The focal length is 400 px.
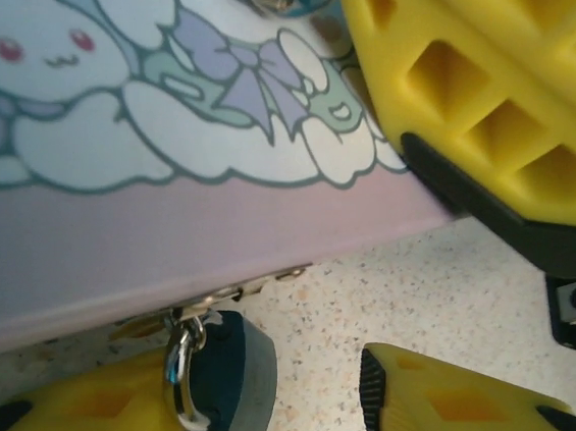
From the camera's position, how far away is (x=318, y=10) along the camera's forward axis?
6.8 centimetres

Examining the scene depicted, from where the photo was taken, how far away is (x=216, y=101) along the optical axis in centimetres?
4.7

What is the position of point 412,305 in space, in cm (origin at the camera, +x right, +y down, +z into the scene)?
(6.1, 4.4, 19.7)

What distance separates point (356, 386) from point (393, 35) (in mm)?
132

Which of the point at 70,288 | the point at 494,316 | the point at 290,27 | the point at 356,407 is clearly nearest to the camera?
the point at 70,288

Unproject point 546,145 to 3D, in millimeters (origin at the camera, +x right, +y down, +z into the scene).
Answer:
(36, -10, 55)

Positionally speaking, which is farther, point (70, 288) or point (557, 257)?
point (557, 257)

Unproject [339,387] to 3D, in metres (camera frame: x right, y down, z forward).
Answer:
(0.019, 0.063, 0.146)

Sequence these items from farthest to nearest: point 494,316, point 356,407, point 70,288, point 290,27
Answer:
point 494,316 > point 356,407 > point 290,27 > point 70,288

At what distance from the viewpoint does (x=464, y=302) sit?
0.23 metres

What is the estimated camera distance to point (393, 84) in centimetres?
6.2

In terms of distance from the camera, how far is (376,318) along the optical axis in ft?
0.57

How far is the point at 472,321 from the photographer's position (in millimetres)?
234

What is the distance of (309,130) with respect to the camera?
57 millimetres

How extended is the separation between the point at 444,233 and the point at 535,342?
0.405ft

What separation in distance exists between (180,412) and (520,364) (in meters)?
0.26

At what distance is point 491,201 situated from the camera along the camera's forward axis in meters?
0.07

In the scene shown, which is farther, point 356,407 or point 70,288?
point 356,407

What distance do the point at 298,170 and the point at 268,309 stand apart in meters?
0.09

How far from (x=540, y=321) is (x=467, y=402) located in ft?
0.98

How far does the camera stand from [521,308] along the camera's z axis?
0.29 meters

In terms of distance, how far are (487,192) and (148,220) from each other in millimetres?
54
